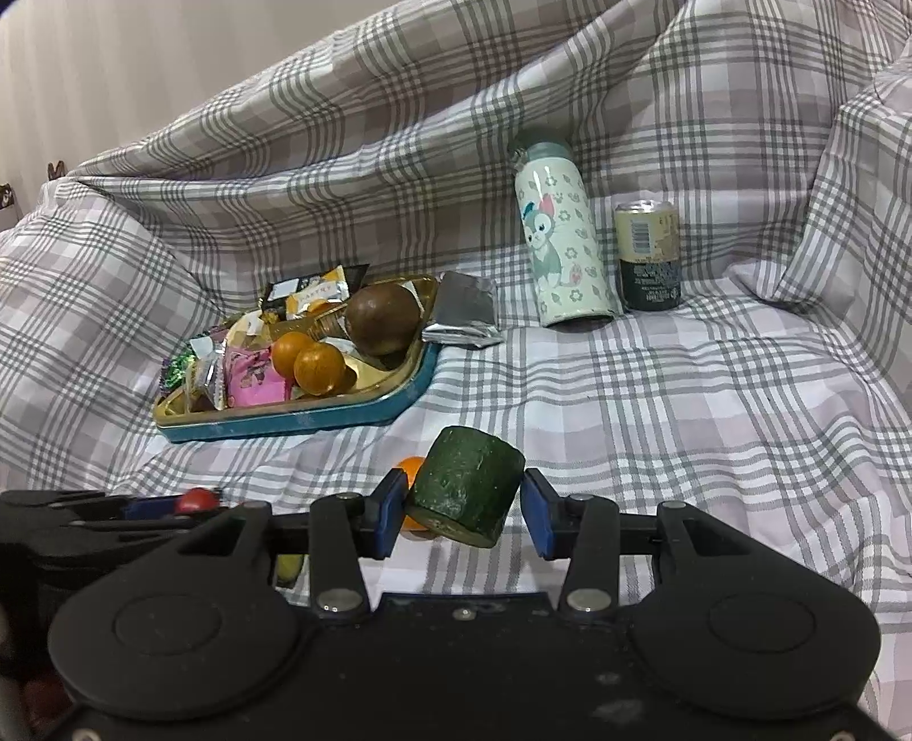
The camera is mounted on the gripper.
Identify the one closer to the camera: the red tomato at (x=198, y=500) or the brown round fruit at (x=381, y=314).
red tomato
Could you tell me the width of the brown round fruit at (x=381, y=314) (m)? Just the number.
0.062
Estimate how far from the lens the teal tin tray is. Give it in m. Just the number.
0.296
